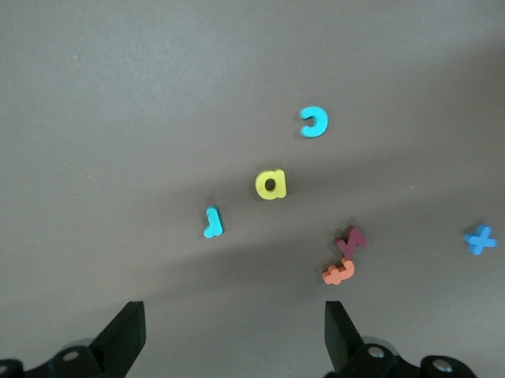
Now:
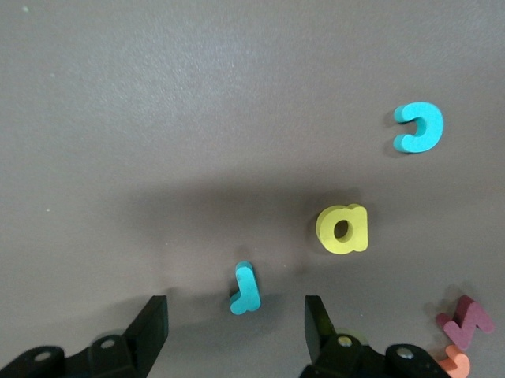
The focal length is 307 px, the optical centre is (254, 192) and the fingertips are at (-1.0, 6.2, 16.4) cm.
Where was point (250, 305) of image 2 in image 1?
[216, 231]
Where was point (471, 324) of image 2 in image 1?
[353, 241]
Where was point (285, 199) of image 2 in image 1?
[235, 167]
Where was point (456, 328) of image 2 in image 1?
[344, 245]
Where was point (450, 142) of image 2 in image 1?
[332, 130]
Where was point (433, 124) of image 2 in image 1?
[321, 119]
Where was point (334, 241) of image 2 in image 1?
[265, 191]
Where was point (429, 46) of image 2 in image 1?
[317, 70]
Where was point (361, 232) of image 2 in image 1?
[281, 186]
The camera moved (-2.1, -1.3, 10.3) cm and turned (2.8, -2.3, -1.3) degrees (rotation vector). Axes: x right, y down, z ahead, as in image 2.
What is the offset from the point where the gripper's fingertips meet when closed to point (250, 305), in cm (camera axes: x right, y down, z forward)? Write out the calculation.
Same point in image 1: (216, 231)
Lens distortion: small
With the camera's turn undone = (216, 231) rotated by (-2.8, 2.3, 1.3) degrees = (227, 245)
Parallax in y = 245 - 305 = -60 px
Pixels from centre = 245 - 192 = 53 px
Depth = (focal length * move down - pixels from centre * move ahead) / parallax = (307 * (-1.3) - 53 * 10.3) / (-60) = (-399.1 - 545.9) / (-60) = -945 / (-60) = 15.8 cm
Right of the camera = (x - centre x) * depth / focal length = (250 - 254) * 15.8 / 307 = -0.2 cm
Down from the camera = (y - centre y) * depth / focal length = (305 - 192) * 15.8 / 307 = 5.8 cm
From the fingertips = (right, down, depth) - fingertips = (-0.2, 5.8, 15.8) - (-1.0, 6.2, 16.4) = (0.8, -0.4, -0.6) cm
Between the fingers? yes
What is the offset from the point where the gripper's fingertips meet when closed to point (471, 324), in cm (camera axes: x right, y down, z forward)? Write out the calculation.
Same point in image 1: (353, 241)
Lens distortion: small
With the camera's turn undone = (353, 241) rotated by (-2.8, 2.3, 1.3) degrees = (366, 260)
Parallax in x = 366 - 471 = -105 px
Pixels from centre = 366 - 254 = 112 px
Depth = (focal length * move right - pixels from centre * move ahead) / parallax = (307 * (-2.1) - 112 * 10.3) / (-105) = (-644.7 - 1153.6) / (-105) = -1798.3 / (-105) = 17.1 cm
Right of the camera = (x - centre x) * depth / focal length = (471 - 254) * 17.1 / 307 = 12.1 cm
Down from the camera = (y - centre y) * depth / focal length = (324 - 192) * 17.1 / 307 = 7.4 cm
From the fingertips = (right, down, depth) - fingertips = (12.1, 7.4, 17.1) - (-1.0, 6.2, 16.4) = (13.1, 1.2, 0.7) cm
Between the fingers? no
